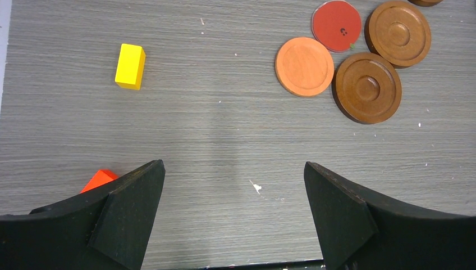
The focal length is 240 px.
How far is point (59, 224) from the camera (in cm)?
6.2
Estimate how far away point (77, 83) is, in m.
0.311
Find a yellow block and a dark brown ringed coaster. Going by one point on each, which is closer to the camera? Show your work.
Yellow block: at (129, 71), depth ≈ 29.8 cm
Dark brown ringed coaster: at (367, 84), depth ≈ 36.6 cm
Depths: 29.8 < 36.6
Closer: yellow block
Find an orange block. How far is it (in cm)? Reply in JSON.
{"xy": [104, 175], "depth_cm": 28.1}
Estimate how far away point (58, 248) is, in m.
0.061
